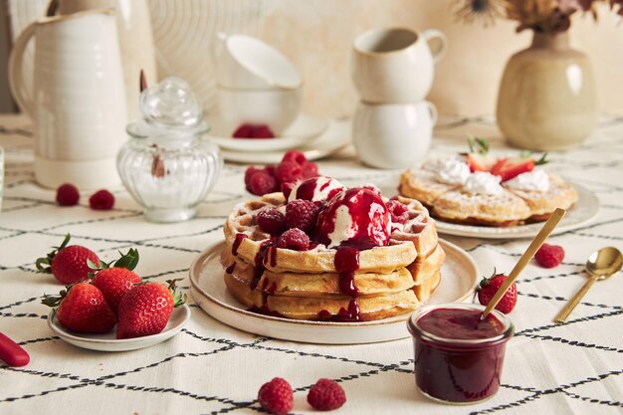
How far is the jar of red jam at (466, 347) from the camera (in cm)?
86.1
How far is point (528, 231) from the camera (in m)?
1.141
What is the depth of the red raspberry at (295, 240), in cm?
94.7
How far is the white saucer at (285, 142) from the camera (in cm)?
143.5
